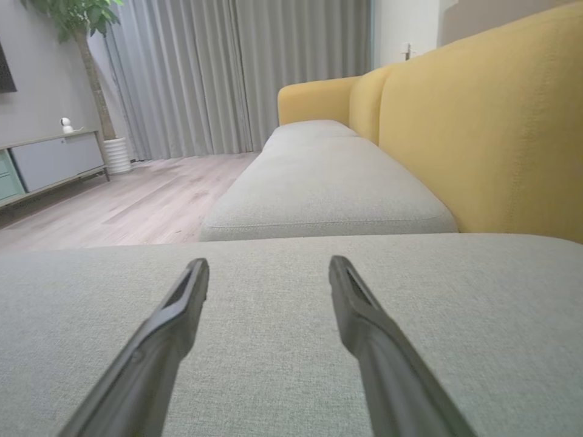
How much distance separates the camera from point (294, 69), in centimeters? No need to be exact.
Roughly 341 cm.
Which one is more in the foreground, point (145, 18) or point (274, 345)?
Point (274, 345).
depth from camera for point (106, 282)
[centimeters] No need to be exact.
Roughly 35 cm.
